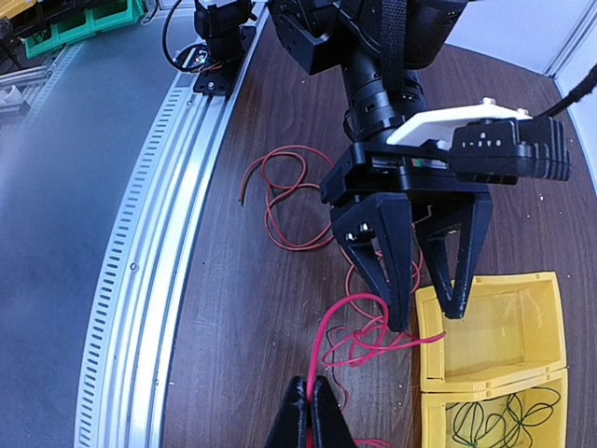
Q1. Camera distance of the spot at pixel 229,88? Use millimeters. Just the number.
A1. 476

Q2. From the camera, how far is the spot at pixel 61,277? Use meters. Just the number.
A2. 0.360

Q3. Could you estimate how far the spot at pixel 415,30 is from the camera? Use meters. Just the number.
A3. 0.146

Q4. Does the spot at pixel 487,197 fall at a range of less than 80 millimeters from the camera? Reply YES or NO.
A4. NO.

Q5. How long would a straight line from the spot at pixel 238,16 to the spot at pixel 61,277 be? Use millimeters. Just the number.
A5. 471

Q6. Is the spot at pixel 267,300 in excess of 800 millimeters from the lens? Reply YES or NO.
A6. NO.

